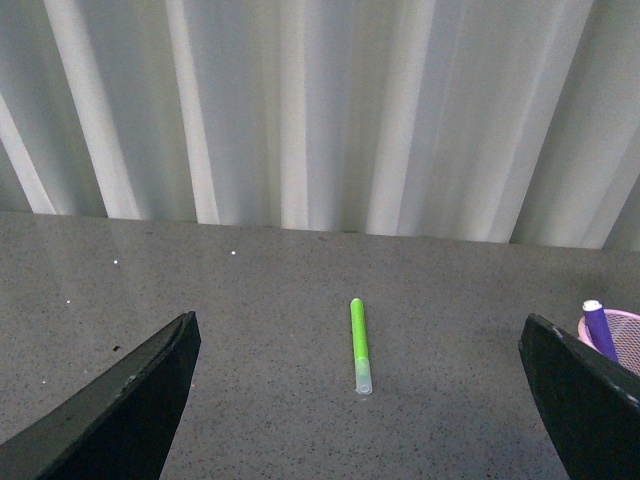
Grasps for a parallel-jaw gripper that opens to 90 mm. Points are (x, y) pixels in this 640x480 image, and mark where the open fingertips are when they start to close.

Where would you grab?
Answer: [[343, 342], [374, 343]]

